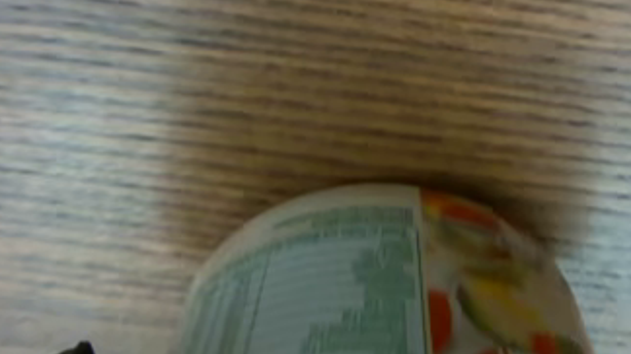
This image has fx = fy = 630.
- Is distance camera to the printed label at column 349, row 310 smaller than 17 cm? Answer yes or no.
- Yes.
- Give me the range from the camera to pixel column 131, row 10.
- 8.8 cm.
- Is pixel column 365, row 154 out past 20 cm from the camera? Answer yes or no.
- No.
- Is the distance from the camera to pixel column 8, row 209 smaller than the distance from the camera to pixel column 347, row 238? Answer yes or no.
- No.
- Pixel column 131, row 10 to pixel column 347, row 238, how far?
- 4.3 cm.
- Estimate depth: pixel column 427, row 212.
- 8.8 cm.
- Work out how far pixel column 8, row 209 is from the printed label at column 349, row 310.
- 6.7 cm.
- Tell me how far into the scene pixel column 191, row 191 sits, measured from the camera.
- 10.4 cm.
